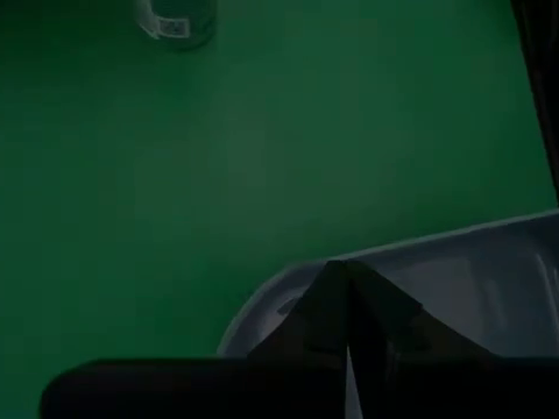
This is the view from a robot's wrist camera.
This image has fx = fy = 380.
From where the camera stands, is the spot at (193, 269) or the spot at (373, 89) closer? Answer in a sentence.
The spot at (193, 269) is closer.
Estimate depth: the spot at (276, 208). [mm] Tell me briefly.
262 mm, roughly.
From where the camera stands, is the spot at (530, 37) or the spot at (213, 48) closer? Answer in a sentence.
It looks like the spot at (213, 48) is nearer.
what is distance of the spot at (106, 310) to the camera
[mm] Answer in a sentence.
That's 237 mm.
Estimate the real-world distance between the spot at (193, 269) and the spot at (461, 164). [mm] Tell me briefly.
Roughly 218 mm in a straight line.
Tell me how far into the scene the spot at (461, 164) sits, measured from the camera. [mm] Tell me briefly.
Roughly 291 mm from the viewpoint.
